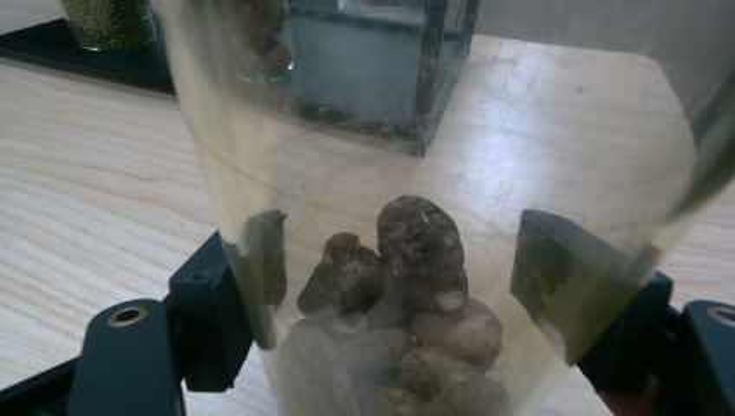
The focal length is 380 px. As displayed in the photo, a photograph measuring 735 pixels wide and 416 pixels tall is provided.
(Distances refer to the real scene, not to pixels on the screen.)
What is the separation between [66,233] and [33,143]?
0.318ft

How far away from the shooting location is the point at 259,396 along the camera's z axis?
12.1 cm

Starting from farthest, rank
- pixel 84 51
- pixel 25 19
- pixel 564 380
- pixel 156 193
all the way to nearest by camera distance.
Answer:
pixel 25 19 → pixel 84 51 → pixel 156 193 → pixel 564 380

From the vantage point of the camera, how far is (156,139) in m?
0.23

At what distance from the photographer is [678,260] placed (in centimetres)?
17.1

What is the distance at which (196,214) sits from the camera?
184 millimetres

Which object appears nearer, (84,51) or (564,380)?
(564,380)

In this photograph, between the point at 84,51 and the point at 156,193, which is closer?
the point at 156,193

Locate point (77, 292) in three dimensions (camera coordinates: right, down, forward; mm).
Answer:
(-115, 34, 148)

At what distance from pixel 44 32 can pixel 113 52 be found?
0.09 meters

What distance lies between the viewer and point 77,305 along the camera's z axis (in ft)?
0.47

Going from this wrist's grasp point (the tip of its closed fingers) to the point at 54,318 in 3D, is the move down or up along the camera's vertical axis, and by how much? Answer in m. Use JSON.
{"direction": "down", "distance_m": 0.035}

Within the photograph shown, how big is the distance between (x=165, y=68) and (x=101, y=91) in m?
0.05

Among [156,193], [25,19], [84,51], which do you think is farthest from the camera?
[25,19]

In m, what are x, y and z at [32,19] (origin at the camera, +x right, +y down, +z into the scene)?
(-0.358, -0.201, 0.402)

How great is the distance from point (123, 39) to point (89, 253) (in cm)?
24.1

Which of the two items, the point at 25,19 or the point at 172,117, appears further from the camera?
the point at 25,19

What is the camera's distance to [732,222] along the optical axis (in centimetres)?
19.2

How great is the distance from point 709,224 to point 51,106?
408 mm

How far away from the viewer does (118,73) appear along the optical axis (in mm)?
286

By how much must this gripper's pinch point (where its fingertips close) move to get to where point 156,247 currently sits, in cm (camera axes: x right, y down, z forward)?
(-10.2, 1.1, 5.4)

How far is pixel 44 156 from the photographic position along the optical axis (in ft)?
0.70

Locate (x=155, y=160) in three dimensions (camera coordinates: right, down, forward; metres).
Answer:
(-0.122, -0.027, 0.216)

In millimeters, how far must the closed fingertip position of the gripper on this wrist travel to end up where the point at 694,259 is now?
155

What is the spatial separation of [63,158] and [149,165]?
5.1cm

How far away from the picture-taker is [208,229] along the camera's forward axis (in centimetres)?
17.6

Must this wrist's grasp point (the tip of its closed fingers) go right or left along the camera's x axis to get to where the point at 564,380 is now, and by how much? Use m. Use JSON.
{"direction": "right", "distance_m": 0.055}
